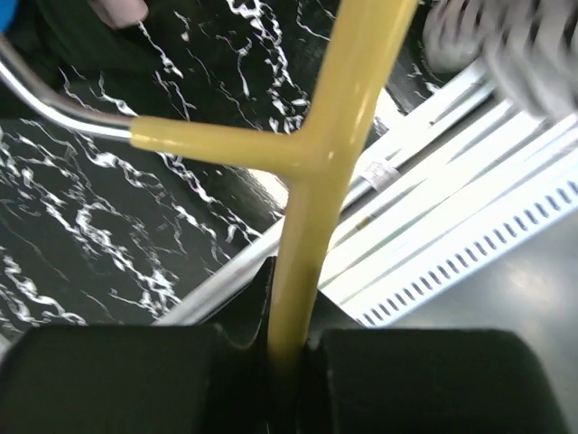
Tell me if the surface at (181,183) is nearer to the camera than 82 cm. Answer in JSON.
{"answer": true}
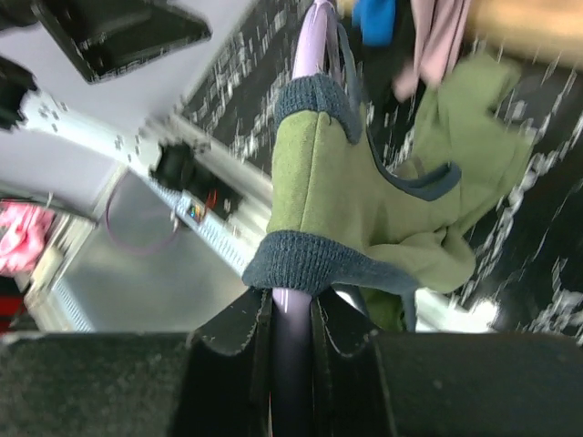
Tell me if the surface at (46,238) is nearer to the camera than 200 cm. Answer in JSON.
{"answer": true}
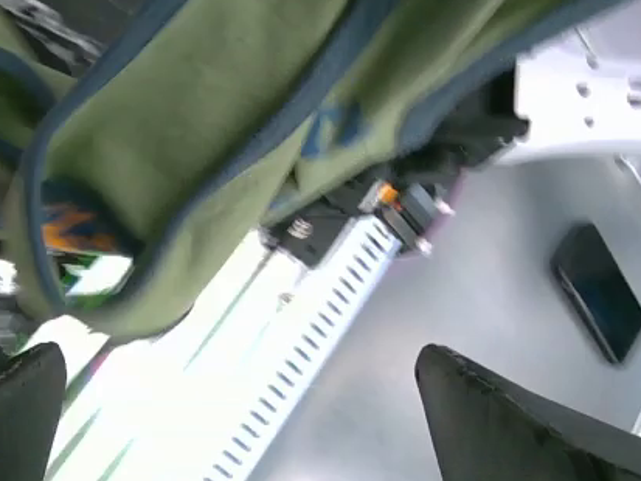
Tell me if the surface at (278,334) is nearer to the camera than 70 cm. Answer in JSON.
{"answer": true}
